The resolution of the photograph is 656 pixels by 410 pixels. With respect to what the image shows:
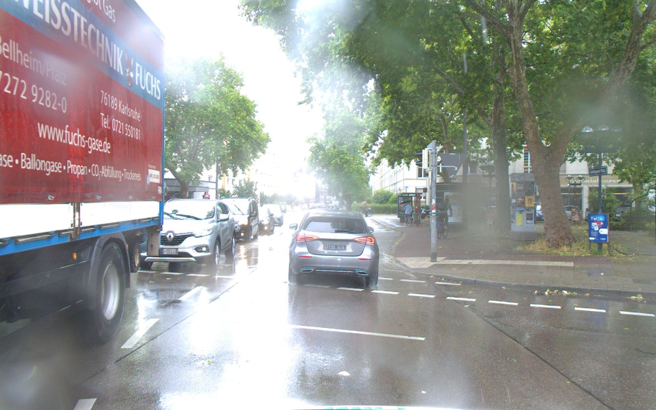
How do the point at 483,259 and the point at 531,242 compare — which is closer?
the point at 483,259

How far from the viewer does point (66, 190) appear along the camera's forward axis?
14.8ft

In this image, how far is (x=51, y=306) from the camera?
511 centimetres

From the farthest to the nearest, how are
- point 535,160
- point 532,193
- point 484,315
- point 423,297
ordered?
point 532,193
point 535,160
point 423,297
point 484,315

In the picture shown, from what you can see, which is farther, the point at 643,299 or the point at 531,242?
the point at 531,242

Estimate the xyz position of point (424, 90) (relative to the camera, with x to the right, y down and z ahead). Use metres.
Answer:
(5.43, -6.31, 32.88)

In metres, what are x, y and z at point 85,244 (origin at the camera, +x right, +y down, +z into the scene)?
(-2.32, 0.38, 5.16)

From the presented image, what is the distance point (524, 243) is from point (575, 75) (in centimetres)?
1025

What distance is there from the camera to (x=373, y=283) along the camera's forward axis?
10129 millimetres

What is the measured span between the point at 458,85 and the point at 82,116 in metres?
27.7

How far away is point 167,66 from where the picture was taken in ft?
27.1

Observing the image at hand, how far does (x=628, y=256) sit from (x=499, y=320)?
11.2 metres

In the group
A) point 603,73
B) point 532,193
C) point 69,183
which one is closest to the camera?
point 69,183

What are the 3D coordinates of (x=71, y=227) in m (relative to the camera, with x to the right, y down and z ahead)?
(-2.29, 0.21, 4.82)

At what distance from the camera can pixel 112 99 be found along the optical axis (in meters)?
5.83

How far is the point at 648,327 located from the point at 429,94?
26503mm

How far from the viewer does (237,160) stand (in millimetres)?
56775

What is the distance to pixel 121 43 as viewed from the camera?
611 cm

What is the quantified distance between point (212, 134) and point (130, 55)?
50.5 metres

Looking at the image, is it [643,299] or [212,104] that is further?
[212,104]

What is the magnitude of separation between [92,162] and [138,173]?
152 centimetres

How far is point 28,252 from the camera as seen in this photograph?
13.4ft

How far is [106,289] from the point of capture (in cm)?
624
